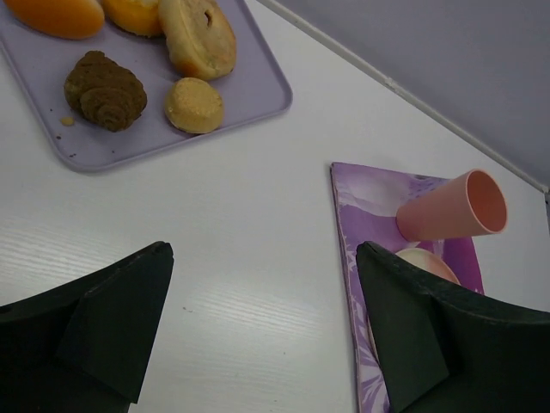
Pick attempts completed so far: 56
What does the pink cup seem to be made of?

It seems to be made of plastic.

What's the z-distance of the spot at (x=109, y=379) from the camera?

9.6 centimetres

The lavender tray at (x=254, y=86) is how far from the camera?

45.4 centimetres

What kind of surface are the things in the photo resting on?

They are on a plain white surface that looks like a tabletop.

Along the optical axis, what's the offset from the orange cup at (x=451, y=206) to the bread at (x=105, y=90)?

-12.2 centimetres

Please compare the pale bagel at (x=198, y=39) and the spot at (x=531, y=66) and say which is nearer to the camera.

the pale bagel at (x=198, y=39)

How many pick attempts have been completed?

56 pick attempts

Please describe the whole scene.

A white tabletop holds a pale purple tray of bread-like items at the upper left, including a dark brown roll. On the right, a pink cup lies tipped over on a patterned purple mat or tray, with a pale rounded dish partly hidden beside it. Two dark gripper fingers reach in from the bottom of the view.

